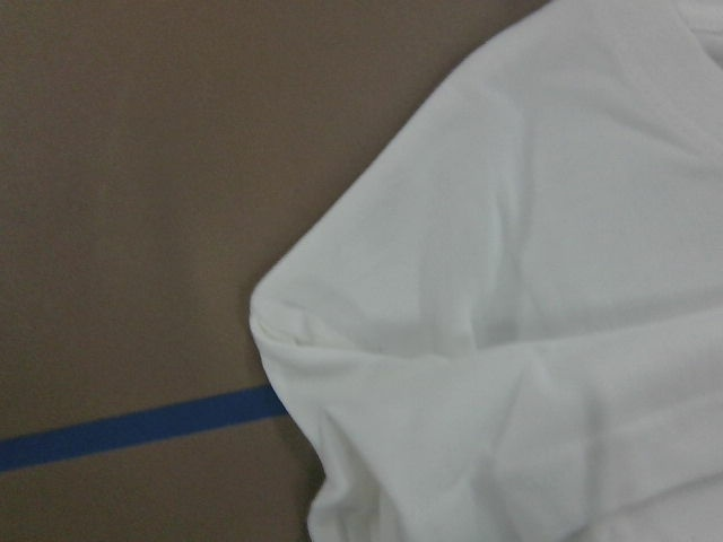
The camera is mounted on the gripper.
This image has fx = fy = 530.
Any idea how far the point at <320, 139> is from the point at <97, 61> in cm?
9.2 cm
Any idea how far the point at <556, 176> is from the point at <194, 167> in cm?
12.3 cm
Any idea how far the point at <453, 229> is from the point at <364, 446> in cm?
7.3 cm
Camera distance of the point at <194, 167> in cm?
18.4 cm
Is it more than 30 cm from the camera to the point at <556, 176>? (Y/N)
N
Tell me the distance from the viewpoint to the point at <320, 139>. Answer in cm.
18.2 cm
